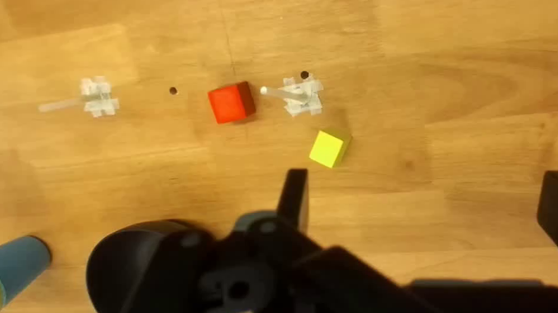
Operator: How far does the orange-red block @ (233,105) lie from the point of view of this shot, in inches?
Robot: 18.4 inches.
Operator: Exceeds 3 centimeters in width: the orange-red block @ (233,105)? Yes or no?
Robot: Yes.
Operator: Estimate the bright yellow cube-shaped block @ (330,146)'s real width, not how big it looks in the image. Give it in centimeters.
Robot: 3.3 centimeters.
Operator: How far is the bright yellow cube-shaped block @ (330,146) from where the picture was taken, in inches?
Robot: 18.1 inches.
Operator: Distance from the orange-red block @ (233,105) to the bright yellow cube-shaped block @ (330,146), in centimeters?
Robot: 11.4 centimeters.
